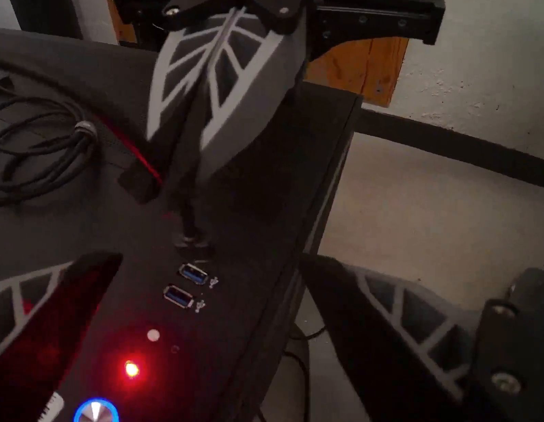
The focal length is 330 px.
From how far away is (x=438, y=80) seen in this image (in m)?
1.07

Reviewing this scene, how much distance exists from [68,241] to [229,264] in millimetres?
90

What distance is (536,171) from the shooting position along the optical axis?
3.775 ft

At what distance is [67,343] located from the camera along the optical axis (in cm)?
8.2

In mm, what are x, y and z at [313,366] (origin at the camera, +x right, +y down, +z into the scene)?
(93, 334, 744)

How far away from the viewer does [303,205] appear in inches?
7.69

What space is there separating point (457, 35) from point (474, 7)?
96 millimetres

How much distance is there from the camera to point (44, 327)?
71mm

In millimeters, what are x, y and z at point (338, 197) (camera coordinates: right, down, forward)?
(216, -41, 1098)

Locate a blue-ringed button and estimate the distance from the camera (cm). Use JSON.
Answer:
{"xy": [95, 421], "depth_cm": 11.6}

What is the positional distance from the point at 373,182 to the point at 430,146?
29.3 centimetres

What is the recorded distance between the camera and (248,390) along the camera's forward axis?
0.14m

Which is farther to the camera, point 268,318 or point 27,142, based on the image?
point 27,142

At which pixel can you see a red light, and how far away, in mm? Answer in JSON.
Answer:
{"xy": [131, 369], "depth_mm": 131}

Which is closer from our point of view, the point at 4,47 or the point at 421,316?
the point at 421,316

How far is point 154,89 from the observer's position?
0.10 metres

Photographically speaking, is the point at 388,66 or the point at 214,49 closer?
the point at 214,49

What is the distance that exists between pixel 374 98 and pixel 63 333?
127.2 cm

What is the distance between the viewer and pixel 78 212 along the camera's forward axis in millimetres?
179
